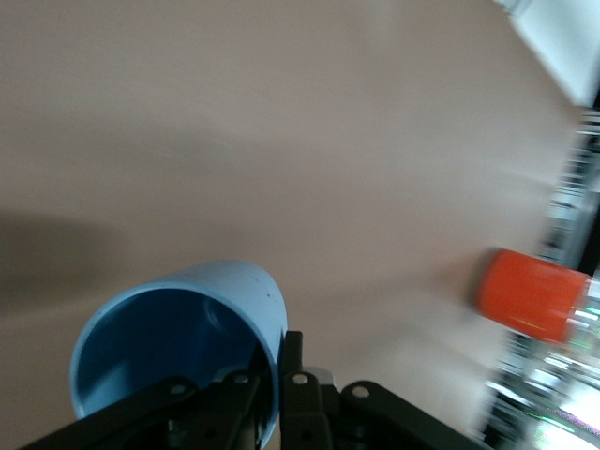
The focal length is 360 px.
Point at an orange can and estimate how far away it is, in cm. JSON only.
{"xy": [530, 294], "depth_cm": 76.3}
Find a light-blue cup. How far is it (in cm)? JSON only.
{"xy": [194, 323], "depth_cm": 21.8}
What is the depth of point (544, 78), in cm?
80.1
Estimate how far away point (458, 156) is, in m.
0.632
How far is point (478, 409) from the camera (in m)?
1.223
